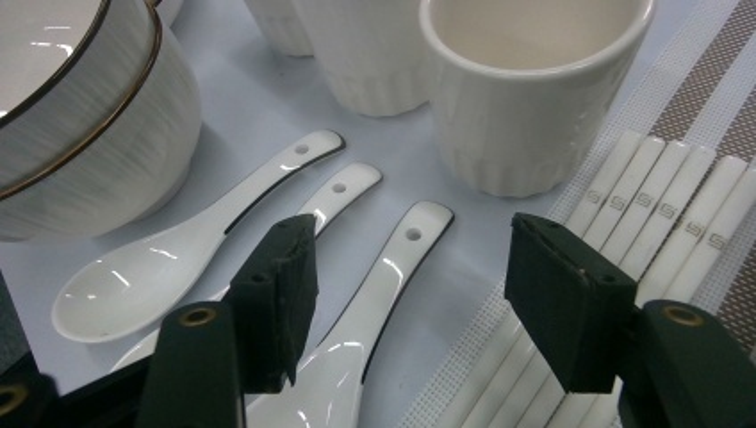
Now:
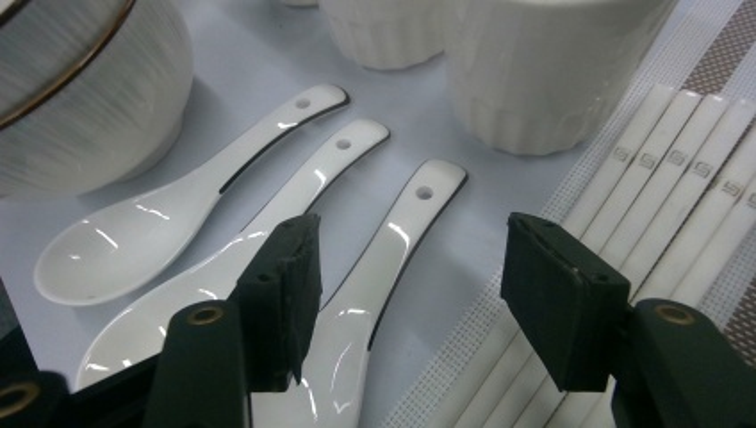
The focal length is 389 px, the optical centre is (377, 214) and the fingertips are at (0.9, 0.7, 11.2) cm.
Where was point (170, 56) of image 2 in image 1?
[179, 109]
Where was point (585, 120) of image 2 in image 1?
[560, 165]
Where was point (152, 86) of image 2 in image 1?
[163, 136]
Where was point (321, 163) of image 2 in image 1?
[320, 203]
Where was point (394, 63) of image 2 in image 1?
[386, 111]
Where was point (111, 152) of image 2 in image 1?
[125, 198]
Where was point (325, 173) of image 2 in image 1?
[324, 213]
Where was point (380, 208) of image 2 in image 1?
[374, 247]
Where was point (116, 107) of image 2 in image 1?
[130, 158]
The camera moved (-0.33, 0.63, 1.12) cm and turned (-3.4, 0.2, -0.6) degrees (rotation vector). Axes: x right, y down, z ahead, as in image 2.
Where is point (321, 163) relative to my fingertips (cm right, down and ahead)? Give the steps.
Match in image 1: (320, 203)
Lens distortion: small, but there's too little parallax to triangulate reliably
Depth ≈ 14.5 cm
Right of the camera = (x − centre x) × depth ÷ focal length = (321 − 377) × 14.5 ÷ 389 = -2.1 cm
Down from the camera = (y − centre y) × depth ÷ focal length = (163 − 214) × 14.5 ÷ 389 = -1.9 cm
From the fingertips = (right, down, depth) − fingertips = (-2.1, -1.9, 14.5) − (0.9, 0.7, 11.2) = (-3.0, -2.6, 3.3) cm
Between the fingers? no
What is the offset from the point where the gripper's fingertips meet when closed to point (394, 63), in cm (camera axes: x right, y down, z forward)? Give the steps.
Match in image 1: (386, 111)
Lens distortion: small
Corrected for the turn = (386, 111) rotated by (3.4, -0.2, 0.6) degrees = (386, 86)
Disparity in y = 86 − 63 = 23 px
Pixels from centre = 86 − 214 = -128 px
Depth = (focal length × move down − pixels from centre × move ahead) ÷ disparity = (389 × 0.63 − (-128) × 1.12) ÷ 23 = (245.07 − (-143.36)) ÷ 23 = 388.43 ÷ 23 = 16.9 cm
Right of the camera = (x − centre x) × depth ÷ focal length = (394 − 377) × 16.9 ÷ 389 = 0.7 cm
Down from the camera = (y − centre y) × depth ÷ focal length = (63 − 214) × 16.9 ÷ 389 = -6.6 cm
From the fingertips = (right, down, depth) − fingertips = (0.7, -6.6, 16.9) − (0.9, 0.7, 11.2) = (-0.2, -7.3, 5.7) cm
Between the fingers? no
